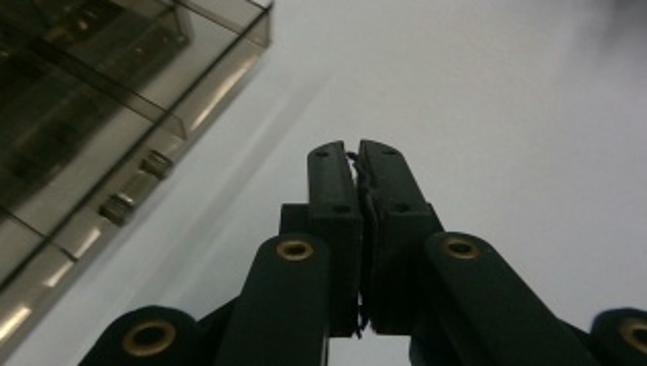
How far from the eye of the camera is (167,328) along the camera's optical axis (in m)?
0.060

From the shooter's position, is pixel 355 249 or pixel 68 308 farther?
pixel 68 308

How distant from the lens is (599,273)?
0.233 meters

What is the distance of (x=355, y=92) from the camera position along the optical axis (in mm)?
276

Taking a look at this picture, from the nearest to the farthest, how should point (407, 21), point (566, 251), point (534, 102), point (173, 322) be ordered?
point (173, 322), point (566, 251), point (534, 102), point (407, 21)

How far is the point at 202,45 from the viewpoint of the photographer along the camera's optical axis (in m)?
0.285

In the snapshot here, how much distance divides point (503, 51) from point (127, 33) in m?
0.241

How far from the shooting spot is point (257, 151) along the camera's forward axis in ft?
0.820

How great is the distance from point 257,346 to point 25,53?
19.1cm

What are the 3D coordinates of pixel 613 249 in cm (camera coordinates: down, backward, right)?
(3.5, -24.1, 15.4)

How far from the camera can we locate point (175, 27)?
263mm

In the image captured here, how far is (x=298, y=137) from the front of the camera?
0.257 meters

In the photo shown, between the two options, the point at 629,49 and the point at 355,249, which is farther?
the point at 629,49

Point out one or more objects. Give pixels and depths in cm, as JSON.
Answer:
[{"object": "smoky drawer box", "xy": [29, 125], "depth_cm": 19.9}]

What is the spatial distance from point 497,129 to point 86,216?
228mm

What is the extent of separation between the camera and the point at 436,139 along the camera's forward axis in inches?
10.41

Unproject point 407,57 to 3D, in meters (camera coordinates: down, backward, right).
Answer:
(-0.084, -0.294, 0.056)

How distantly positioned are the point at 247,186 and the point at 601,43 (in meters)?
0.271
